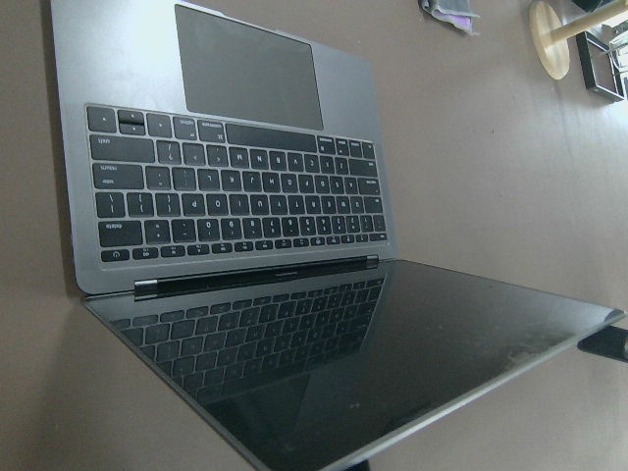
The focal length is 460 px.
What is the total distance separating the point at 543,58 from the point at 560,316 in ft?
2.35

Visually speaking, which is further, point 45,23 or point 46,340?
point 45,23

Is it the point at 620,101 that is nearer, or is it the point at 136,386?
the point at 136,386

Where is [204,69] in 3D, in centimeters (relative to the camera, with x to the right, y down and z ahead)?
(-8.5, -13.1, 35.3)

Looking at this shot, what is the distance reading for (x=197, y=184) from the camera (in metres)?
0.33

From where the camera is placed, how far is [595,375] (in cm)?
77.9

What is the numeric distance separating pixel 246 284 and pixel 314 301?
0.06 m

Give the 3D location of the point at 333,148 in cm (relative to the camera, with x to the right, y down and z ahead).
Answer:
(1.8, -8.5, 43.1)

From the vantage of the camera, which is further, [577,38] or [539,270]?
[577,38]

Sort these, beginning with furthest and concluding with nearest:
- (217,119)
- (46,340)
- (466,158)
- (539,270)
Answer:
(539,270) → (466,158) → (217,119) → (46,340)

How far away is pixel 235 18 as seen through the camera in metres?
0.39

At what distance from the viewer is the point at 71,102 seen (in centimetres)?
28.6

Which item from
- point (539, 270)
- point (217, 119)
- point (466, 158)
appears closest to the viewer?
point (217, 119)

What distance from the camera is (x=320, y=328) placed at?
0.24 meters

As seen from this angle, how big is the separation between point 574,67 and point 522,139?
14.60 inches

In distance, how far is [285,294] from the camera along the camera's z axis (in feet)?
1.01

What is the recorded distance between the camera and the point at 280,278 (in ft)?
1.17

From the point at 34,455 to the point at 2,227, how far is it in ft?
0.43

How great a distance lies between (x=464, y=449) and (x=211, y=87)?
45.9cm

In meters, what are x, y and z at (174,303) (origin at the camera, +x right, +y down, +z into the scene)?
(-0.084, 0.039, 0.275)

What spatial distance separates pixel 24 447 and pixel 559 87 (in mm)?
984

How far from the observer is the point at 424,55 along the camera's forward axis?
579 millimetres

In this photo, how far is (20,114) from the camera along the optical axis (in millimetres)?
273
